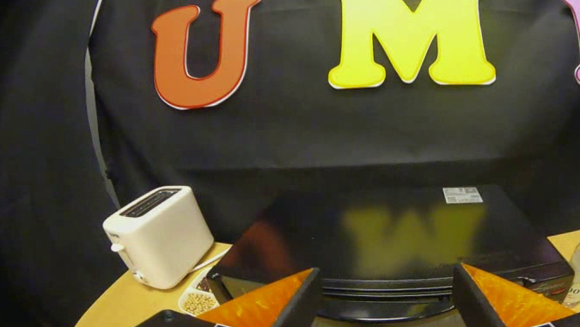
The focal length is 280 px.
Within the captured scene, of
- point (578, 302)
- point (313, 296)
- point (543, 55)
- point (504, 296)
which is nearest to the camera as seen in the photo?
point (504, 296)

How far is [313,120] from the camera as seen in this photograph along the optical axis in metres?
0.501

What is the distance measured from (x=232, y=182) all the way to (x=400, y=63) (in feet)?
1.411

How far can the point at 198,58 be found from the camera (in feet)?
1.807

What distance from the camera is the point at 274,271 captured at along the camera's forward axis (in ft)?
0.697

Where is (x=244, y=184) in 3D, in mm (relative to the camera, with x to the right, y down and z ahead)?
(-99, 49, 579)

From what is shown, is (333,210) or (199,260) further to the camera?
(199,260)

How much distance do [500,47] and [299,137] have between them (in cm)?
43.6

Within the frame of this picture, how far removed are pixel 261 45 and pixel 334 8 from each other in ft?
0.532

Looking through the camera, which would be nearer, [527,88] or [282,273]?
[282,273]

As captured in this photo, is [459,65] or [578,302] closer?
[578,302]

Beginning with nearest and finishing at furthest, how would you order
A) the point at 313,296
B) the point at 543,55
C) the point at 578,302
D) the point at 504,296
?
the point at 504,296, the point at 313,296, the point at 578,302, the point at 543,55

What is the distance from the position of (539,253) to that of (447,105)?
1.168 ft

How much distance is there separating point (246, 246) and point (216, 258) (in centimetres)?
31.4

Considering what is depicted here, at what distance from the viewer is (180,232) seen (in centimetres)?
48.9

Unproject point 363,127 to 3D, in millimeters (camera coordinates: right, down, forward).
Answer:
(129, -73, 475)

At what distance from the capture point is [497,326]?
59mm

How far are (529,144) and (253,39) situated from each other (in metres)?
0.603

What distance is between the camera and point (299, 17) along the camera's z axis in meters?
0.469

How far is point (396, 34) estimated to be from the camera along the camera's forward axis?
0.420m

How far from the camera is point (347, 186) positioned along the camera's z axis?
0.506m

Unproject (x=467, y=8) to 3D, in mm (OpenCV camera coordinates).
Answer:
(302, -344, 361)

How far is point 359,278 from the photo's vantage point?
18.4 centimetres
